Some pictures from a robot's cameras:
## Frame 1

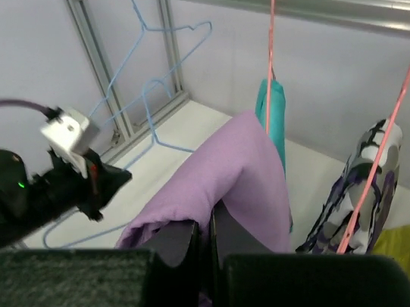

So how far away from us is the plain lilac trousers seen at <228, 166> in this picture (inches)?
5.4
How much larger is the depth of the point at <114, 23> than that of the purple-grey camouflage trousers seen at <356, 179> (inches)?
16.7
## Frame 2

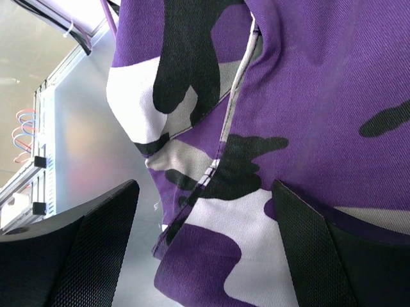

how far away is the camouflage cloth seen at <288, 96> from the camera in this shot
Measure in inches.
6.0
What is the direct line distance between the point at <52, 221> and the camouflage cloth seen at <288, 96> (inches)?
5.4
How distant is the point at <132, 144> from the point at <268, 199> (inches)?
13.9
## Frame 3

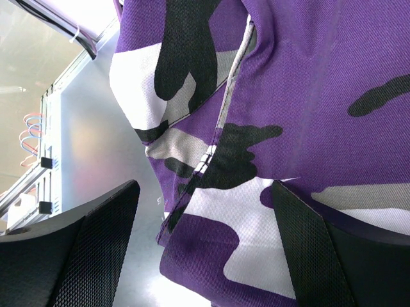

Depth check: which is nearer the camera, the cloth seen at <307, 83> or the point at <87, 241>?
point at <87, 241>
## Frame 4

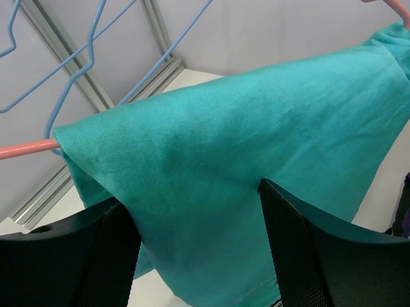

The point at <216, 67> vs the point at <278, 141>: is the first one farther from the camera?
yes
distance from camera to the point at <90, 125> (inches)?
4.1
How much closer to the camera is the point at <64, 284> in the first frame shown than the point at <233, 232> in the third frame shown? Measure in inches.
4.1
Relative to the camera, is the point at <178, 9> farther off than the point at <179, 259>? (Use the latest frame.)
yes
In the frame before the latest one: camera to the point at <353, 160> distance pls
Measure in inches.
4.8
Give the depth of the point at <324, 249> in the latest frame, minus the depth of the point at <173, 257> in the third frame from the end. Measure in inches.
-2.8
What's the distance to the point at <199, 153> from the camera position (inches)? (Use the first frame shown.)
5.7
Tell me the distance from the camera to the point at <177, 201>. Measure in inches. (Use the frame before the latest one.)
6.4
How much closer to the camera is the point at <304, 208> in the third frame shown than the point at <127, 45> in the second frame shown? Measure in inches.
0.9
